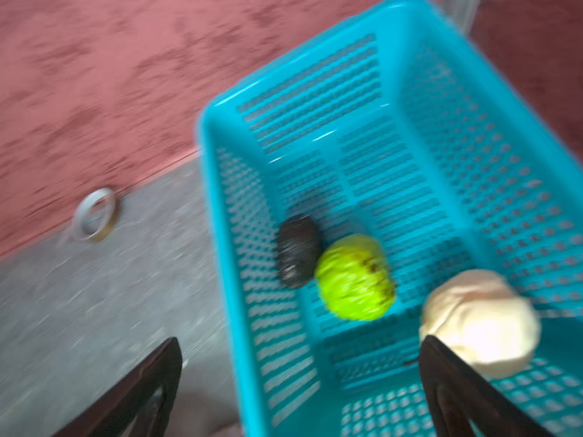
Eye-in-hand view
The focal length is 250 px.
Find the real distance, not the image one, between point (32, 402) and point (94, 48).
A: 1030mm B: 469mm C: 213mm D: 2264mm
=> B
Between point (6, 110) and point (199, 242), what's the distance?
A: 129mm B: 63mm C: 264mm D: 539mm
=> C
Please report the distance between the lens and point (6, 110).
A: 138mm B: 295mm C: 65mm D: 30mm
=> B
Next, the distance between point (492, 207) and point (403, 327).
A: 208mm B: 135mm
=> B
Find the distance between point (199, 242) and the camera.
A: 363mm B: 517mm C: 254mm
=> A
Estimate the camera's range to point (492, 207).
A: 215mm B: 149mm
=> A
